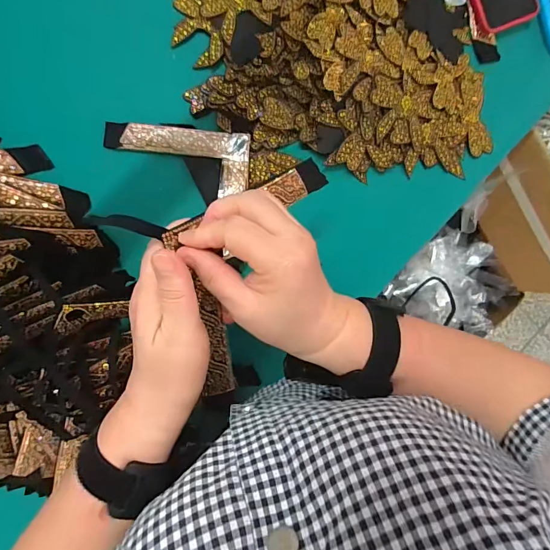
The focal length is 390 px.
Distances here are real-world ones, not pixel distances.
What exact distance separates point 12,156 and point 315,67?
0.350 m

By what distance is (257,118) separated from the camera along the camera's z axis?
438mm

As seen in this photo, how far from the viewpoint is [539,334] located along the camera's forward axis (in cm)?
124.3

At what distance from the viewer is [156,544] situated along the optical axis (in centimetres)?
18.5

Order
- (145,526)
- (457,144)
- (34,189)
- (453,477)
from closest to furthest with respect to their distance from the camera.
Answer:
(453,477) < (145,526) < (34,189) < (457,144)

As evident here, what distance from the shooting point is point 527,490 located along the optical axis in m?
0.177

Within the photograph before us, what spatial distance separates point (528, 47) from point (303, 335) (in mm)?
509

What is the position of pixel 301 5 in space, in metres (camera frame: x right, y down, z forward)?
(0.029, -0.300, 0.417)

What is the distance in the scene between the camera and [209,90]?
1.468ft

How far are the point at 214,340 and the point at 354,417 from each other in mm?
121

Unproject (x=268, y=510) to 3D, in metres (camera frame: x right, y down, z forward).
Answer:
(-0.003, 0.113, 0.194)

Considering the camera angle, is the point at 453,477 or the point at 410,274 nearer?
the point at 453,477

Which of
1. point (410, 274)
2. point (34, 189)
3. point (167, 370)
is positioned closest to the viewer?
point (167, 370)

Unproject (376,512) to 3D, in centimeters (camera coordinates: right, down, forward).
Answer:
(4.4, 10.2, 17.4)

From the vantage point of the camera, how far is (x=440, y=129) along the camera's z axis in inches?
18.51

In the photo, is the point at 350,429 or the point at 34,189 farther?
the point at 34,189

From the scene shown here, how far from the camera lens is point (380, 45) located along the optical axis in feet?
1.436

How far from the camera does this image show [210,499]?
7.77 inches

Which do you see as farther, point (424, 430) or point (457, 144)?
point (457, 144)

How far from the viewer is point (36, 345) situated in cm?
35.8

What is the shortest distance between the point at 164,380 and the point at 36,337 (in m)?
0.198

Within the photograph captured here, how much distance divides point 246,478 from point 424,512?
0.282 feet

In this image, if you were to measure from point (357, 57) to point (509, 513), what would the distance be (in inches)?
16.97
